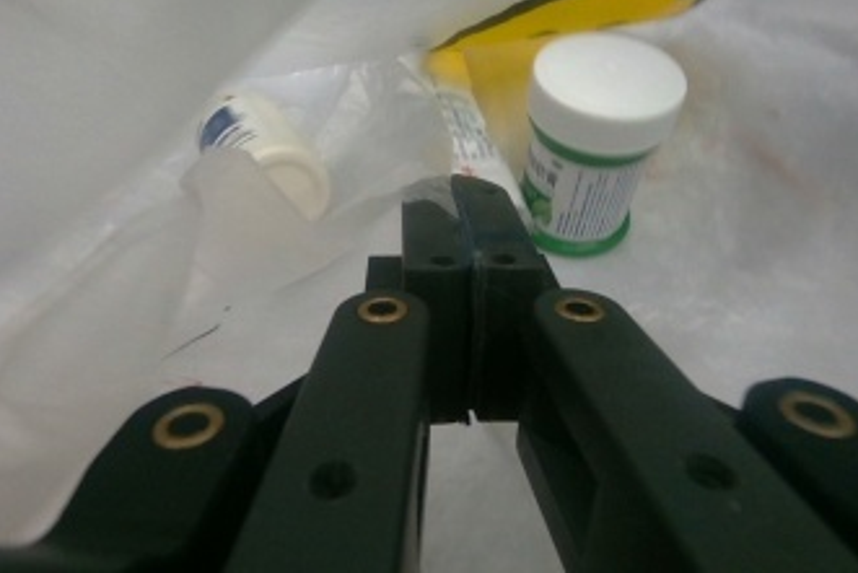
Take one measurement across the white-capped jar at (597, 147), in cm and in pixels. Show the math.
Real size ≈ 6.7 cm
Opposite edges: (578, 254), (618, 34)
Size in the image = √((618 − 578)² + (254 − 34)²) = 224 px
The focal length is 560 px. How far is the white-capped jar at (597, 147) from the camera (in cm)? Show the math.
Depth = focal length × real size / size in the image = 560 × 6.7 / 224 = 16.8 cm
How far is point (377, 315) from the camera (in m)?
0.083
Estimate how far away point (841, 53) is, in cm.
25.2
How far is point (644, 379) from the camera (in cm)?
6.3
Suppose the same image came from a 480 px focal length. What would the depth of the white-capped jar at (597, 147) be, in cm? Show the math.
Depth = focal length × real size / size in the image = 480 × 6.7 / 224 = 14.4 cm
